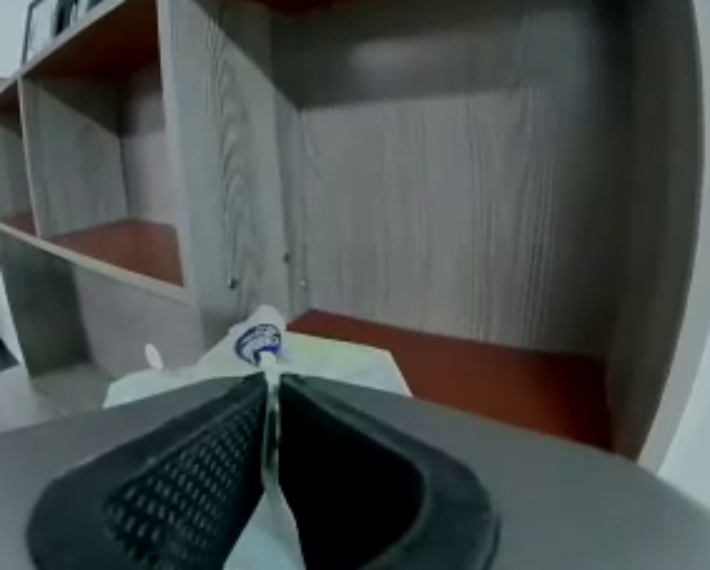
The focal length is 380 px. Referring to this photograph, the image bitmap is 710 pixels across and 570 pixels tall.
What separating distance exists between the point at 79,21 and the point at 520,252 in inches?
15.52

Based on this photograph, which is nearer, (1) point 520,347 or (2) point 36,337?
(1) point 520,347

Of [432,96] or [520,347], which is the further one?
[520,347]

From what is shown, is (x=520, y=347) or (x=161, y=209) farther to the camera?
(x=161, y=209)

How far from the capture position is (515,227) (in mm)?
257

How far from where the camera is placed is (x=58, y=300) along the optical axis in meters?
0.64

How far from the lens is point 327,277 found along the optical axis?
1.119 feet

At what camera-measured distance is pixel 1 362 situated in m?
1.26

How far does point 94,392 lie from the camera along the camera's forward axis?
0.62 m

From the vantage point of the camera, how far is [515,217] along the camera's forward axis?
0.836 ft

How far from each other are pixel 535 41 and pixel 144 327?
1.970 ft

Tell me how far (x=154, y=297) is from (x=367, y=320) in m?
0.33

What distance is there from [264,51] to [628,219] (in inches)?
11.00

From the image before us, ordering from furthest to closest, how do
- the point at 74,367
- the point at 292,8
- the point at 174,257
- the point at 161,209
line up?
the point at 74,367, the point at 161,209, the point at 174,257, the point at 292,8

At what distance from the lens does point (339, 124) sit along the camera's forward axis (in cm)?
28.5

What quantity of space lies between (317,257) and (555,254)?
0.624 ft

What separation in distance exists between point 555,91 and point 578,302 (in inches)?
5.49

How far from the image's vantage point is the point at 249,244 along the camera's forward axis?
0.895 feet

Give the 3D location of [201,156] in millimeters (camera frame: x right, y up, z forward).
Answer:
(-97, 80, 217)

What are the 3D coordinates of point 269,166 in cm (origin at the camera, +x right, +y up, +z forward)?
(-6.5, 9.1, 27.7)

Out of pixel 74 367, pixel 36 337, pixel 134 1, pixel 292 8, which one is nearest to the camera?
pixel 134 1

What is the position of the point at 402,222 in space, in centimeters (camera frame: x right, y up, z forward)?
(3.8, 4.7, 29.3)

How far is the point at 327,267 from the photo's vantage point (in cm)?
33.7
